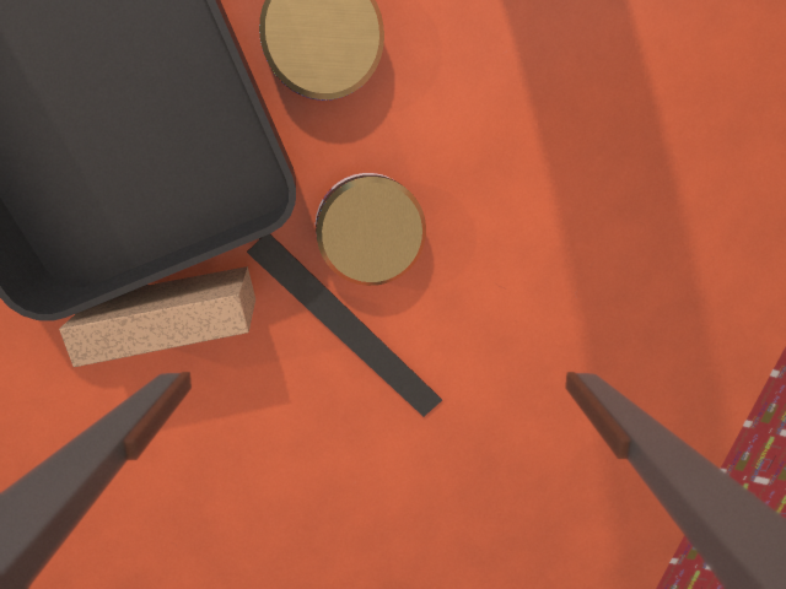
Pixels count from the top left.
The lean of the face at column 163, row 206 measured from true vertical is 90°.
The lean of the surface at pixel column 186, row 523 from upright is 90°.
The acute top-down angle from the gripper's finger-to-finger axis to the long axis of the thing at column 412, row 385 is 47°.
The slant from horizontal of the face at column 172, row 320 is 0°.
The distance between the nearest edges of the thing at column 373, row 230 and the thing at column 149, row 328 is 6.0 cm.
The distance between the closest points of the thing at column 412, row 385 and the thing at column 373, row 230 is 1.8 cm.
